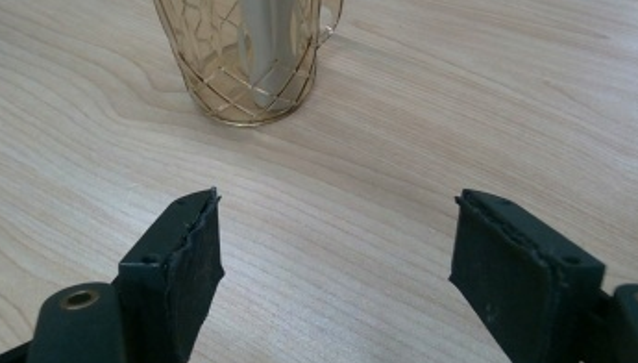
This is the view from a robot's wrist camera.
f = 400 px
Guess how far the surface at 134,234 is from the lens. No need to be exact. The depth is 7 inches.
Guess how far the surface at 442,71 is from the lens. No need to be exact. The depth is 9 inches.
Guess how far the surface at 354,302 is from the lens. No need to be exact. The depth is 6 inches.
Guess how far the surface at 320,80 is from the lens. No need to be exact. The depth is 9 inches.
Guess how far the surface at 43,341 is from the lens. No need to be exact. The depth is 2 inches.
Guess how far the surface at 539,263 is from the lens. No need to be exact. The depth is 3 inches.
